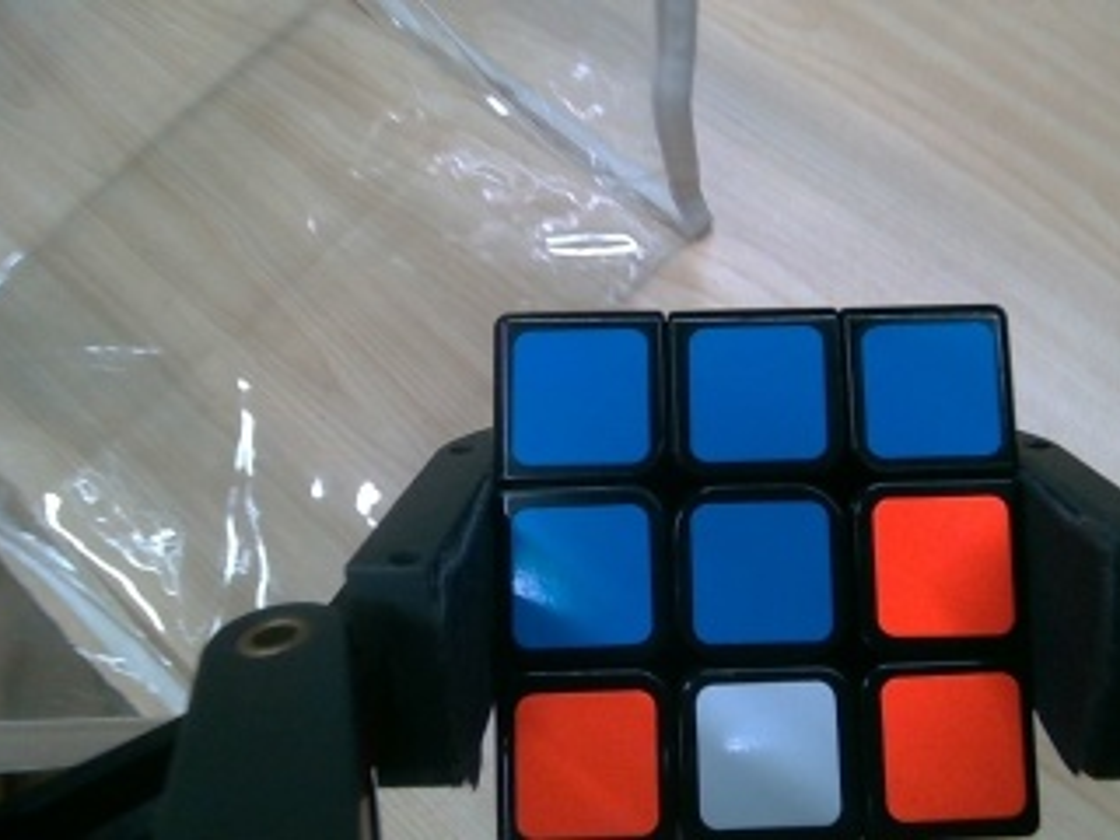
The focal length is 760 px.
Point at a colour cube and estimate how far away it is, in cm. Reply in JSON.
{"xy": [764, 684], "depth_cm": 8.3}
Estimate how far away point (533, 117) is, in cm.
30.0
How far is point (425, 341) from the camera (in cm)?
27.8
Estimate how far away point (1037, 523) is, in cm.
8.3
